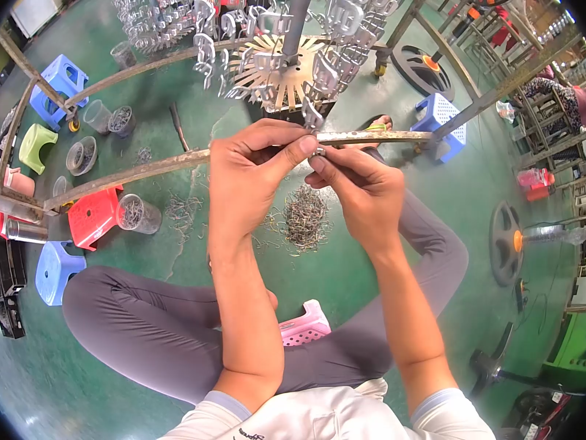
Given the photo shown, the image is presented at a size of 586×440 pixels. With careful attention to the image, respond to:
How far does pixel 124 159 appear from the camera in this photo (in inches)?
25.77

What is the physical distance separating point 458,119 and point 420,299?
62.8 centimetres

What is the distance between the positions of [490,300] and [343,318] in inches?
35.00

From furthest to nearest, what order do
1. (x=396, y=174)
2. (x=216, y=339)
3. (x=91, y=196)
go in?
1. (x=91, y=196)
2. (x=216, y=339)
3. (x=396, y=174)

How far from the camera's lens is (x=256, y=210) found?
20.0 centimetres

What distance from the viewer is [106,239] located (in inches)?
24.00

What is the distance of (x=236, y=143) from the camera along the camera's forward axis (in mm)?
194

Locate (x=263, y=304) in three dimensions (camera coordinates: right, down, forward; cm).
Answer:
(-3.6, 10.5, 26.8)

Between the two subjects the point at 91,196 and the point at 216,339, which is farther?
the point at 91,196

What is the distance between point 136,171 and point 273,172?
0.533m

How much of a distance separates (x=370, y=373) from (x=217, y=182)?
473 mm

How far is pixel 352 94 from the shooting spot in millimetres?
824

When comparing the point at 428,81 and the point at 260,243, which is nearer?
the point at 260,243

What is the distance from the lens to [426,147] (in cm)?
75.7

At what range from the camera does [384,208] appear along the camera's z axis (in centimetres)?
21.9

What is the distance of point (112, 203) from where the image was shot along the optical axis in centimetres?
54.4

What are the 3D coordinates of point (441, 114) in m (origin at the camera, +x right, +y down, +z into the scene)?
(0.627, -0.440, 0.720)

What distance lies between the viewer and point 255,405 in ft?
0.749

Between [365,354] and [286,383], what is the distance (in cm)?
17.3

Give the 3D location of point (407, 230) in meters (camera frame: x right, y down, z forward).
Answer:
(0.320, 0.029, 0.576)

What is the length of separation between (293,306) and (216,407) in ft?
1.598

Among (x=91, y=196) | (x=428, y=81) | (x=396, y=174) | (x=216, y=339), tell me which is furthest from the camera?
(x=428, y=81)

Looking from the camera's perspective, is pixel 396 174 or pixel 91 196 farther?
pixel 91 196
